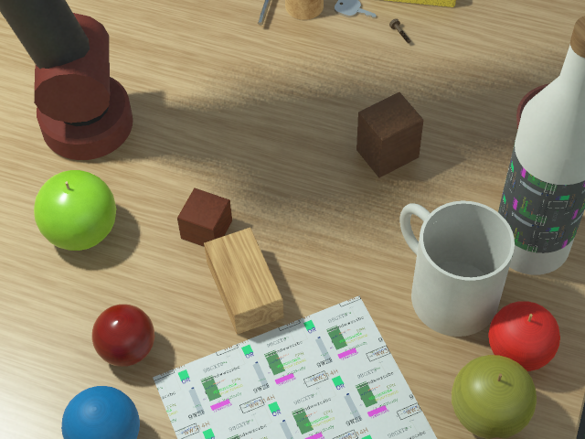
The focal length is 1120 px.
Camera distance of the block seen at (244, 280)?

roughly 1.044 m

In this picture, how far from the camera is the key seen at (351, 8)?

roughly 1.278 m

Could you estimate how far the mug seen at (459, 252) is from the camera?

roughly 1.076 m

depth of pixel (384, 397)

roughly 1.016 m

Estimate the camera's range to pixel (516, 341).

roughly 0.987 m

